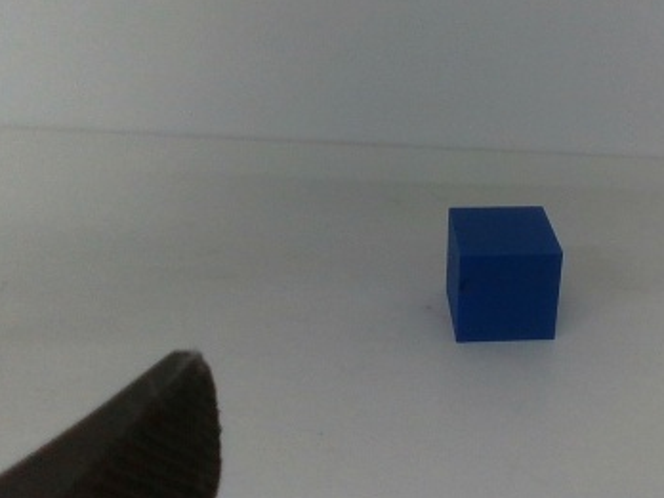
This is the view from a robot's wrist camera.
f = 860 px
Q1. How far ahead of your fingertips is the blue cube, counting only the way the gripper faces? Tell me briefly.
A1. Close to 10.8 inches.

Q2. How far sideways must you move the gripper to be aligned with the blue cube? Tell me briefly.
A2. From here, 1.0 inches right.

